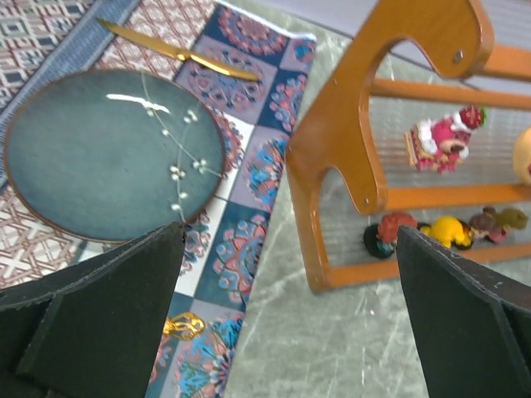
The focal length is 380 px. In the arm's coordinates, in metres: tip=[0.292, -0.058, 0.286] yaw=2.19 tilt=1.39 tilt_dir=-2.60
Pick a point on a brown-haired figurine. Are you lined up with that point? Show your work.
Brown-haired figurine: pixel (492, 224)
Spot straight below the gripper: (194, 323)
Gap right in the picture ≈ 0.347 m
Gap up in the picture ≈ 0.134 m
Picture right, in the arm's axes = (cos(yaw), sin(yaw)) = (cos(2.19), sin(2.19)) = (-0.580, 0.814)
Picture up, in the arm's axes = (-sin(yaw), cos(yaw)) = (-0.814, -0.580)
Move = gap right × picture right + gap up × picture up = 0.347 × (-0.580, 0.814) + 0.134 × (-0.814, -0.580) = (-0.310, 0.205) m
Goal = tip + move = (0.292, -0.058) + (-0.310, 0.205) = (-0.018, 0.147) m
Distance to move = √((-0.310)² + 0.205²) = 0.372 m
Lined up (within 0.02 m)? 0.372 ≥ 0.02, so no
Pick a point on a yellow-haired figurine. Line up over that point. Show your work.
Yellow-haired figurine: pixel (450, 231)
Spot straight below the gripper: (194, 323)
Gap right in the picture ≈ 0.274 m
Gap up in the picture ≈ 0.113 m
Picture right, in the arm's axes = (cos(yaw), sin(yaw)) = (cos(2.19), sin(2.19)) = (-0.580, 0.814)
Picture up, in the arm's axes = (-sin(yaw), cos(yaw)) = (-0.814, -0.580)
Move = gap right × picture right + gap up × picture up = 0.274 × (-0.580, 0.814) + 0.113 × (-0.814, -0.580) = (-0.251, 0.157) m
Goal = tip + move = (0.292, -0.058) + (-0.251, 0.157) = (0.041, 0.099) m
Distance to move = √((-0.251)² + 0.157²) = 0.296 m
Lined up already (within 0.02 m)? 0.296 ≥ 0.02, so no
